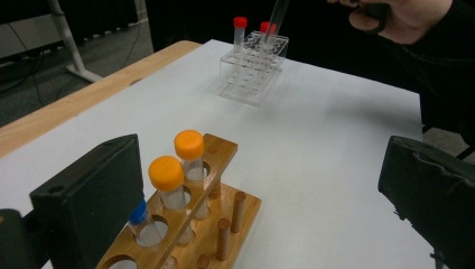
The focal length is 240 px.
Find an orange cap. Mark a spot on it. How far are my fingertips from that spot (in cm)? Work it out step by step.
Where the fingertips would meet: pixel (258, 151), depth ≈ 11.4 cm
Orange cap: pixel (165, 170), depth ≈ 15.2 cm
Forward = object depth − fingertip depth = 15.2 − 11.4 = 3.8 cm
Right of the fingertips ≈ -5.5 cm
Down from the fingertips ≈ 1.5 cm
Total distance = √(forward² + right² + down²) = √(3.8² + (-5.5)² + 1.5²) = 6.9 cm
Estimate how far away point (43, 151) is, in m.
0.323
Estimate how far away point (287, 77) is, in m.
0.515
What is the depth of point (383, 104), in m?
0.458
